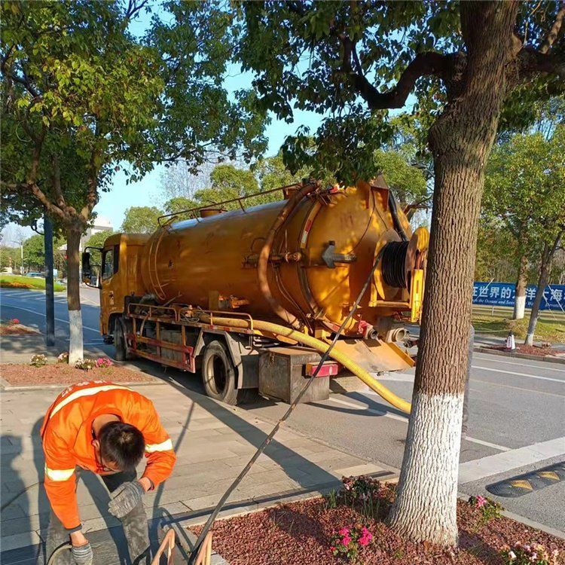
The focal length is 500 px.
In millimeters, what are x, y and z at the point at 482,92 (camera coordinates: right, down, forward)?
(1277, -1214, 3164)

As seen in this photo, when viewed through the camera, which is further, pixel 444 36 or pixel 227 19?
pixel 227 19

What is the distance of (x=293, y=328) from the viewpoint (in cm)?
695

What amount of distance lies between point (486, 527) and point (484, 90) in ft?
9.86

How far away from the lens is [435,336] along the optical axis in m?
3.23

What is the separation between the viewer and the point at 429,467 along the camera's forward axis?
3250 mm

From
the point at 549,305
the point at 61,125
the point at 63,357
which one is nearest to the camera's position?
the point at 61,125

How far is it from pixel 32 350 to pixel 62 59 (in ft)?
26.3

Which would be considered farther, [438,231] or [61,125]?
[61,125]

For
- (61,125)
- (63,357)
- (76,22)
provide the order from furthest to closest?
(63,357)
(61,125)
(76,22)

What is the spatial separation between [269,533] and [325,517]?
0.47 m

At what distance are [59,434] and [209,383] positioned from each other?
19.1ft

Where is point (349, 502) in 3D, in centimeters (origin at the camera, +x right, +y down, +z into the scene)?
(52, 170, 385)

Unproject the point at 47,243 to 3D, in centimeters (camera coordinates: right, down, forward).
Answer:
(-612, -101, 1288)

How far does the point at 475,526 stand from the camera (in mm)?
3514

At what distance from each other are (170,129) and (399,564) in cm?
923

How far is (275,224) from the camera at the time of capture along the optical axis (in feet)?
22.9

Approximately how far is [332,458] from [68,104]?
19.7ft

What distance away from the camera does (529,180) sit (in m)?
14.2

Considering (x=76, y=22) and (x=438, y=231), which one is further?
(x=76, y=22)

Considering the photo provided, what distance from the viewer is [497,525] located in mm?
3592

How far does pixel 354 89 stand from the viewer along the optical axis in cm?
470

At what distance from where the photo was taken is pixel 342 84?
4762 mm
